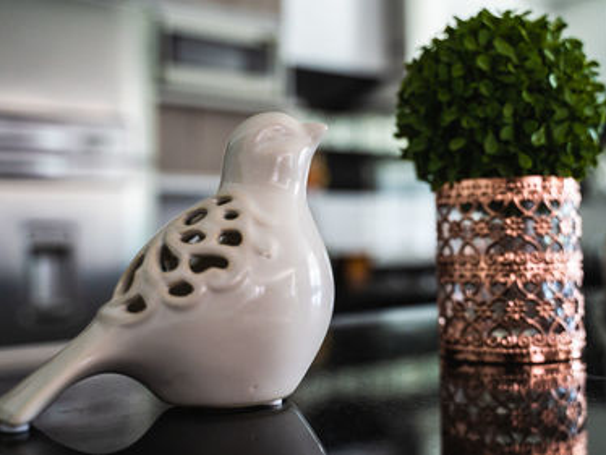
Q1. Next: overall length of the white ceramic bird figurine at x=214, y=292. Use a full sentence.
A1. At its longest, the white ceramic bird figurine at x=214, y=292 measures roughly 18.2 centimeters.

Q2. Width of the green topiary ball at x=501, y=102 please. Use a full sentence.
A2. A gripper closing on the green topiary ball at x=501, y=102 needs an opening of about 11.5 centimeters.

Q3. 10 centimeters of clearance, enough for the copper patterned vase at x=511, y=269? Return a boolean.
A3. true

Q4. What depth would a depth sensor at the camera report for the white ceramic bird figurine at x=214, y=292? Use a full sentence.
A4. The camera's distance to the white ceramic bird figurine at x=214, y=292 comes out to 39.8 centimeters.

